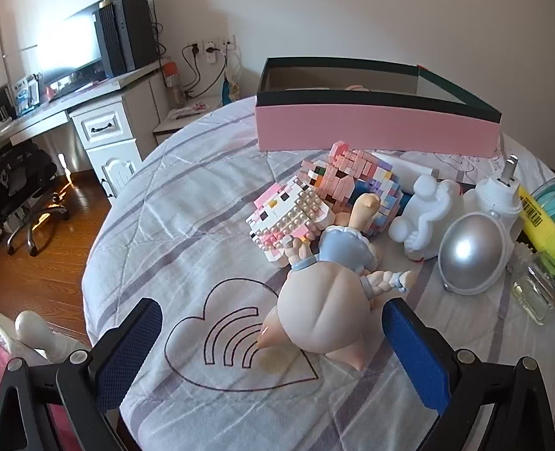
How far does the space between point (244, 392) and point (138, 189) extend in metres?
0.19

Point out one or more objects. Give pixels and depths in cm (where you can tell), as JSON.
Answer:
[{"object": "silver egg", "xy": [470, 257], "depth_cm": 10.7}, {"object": "pink box", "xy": [375, 127], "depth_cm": 23.1}, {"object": "white figurine", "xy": [421, 209], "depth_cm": 12.6}, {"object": "yellow highlighter", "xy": [544, 227]}, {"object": "blue dress", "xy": [347, 248], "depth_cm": 12.6}]

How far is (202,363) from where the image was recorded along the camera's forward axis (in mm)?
105

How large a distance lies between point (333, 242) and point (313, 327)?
0.05 metres

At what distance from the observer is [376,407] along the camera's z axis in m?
0.09

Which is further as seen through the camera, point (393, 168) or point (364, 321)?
point (393, 168)

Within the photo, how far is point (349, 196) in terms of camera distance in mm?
148

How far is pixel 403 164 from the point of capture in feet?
0.56

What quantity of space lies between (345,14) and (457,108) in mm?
1264

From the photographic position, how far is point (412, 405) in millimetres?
84

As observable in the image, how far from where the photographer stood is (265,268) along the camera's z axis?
0.474 feet

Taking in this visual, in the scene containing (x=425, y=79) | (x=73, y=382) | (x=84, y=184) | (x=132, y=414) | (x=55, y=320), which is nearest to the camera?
(x=73, y=382)

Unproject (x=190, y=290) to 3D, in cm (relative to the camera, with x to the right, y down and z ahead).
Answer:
(-4.6, 3.5, 13.4)

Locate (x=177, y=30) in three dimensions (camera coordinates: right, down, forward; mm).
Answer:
(-522, -1031, 1048)

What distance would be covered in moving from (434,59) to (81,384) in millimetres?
1766

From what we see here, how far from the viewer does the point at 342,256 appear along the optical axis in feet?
0.41

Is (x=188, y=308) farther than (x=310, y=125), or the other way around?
(x=310, y=125)

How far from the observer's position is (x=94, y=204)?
142.5cm
